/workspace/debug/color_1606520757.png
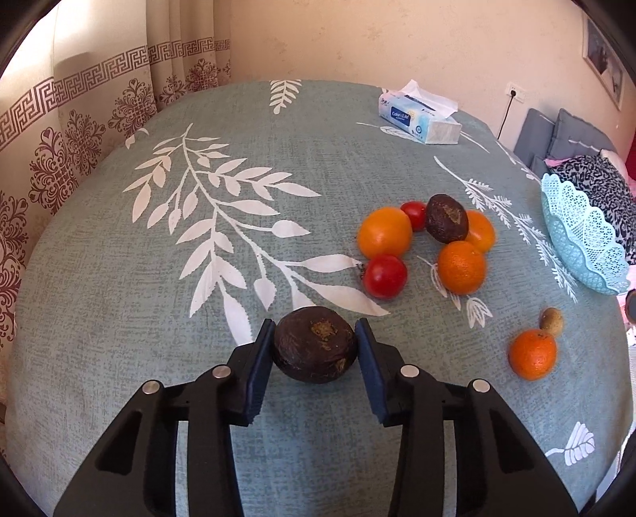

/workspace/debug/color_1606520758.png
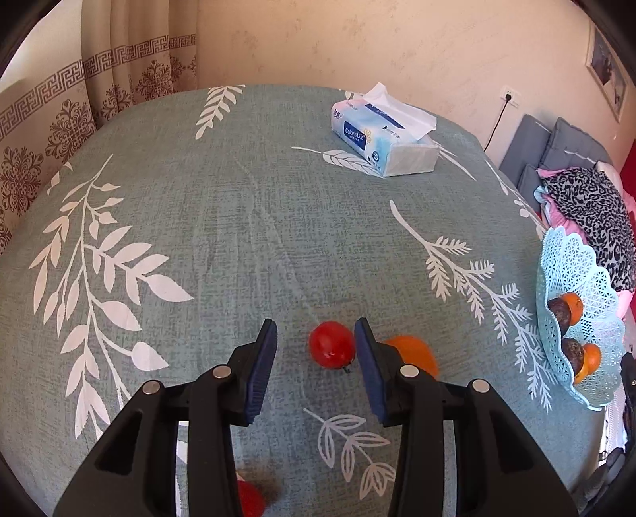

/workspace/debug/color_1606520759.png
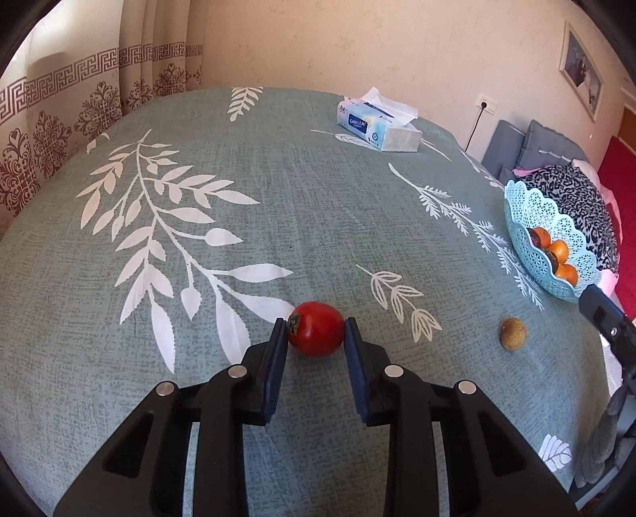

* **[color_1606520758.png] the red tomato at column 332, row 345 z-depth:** 126 mm.
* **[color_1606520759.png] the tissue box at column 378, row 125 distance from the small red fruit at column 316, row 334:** 323 mm.
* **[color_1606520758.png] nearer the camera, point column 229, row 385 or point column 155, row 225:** Point column 229, row 385.
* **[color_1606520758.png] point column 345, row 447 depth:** 110 mm.
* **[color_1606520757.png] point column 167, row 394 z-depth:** 66 mm.
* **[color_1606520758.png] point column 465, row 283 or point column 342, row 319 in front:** Point column 342, row 319.
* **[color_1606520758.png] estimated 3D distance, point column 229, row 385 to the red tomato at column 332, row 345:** 66 mm.
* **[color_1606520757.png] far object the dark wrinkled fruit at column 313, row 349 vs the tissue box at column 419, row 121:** The tissue box.
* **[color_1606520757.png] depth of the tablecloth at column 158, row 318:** 132 mm.
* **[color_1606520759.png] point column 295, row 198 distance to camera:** 221 mm.
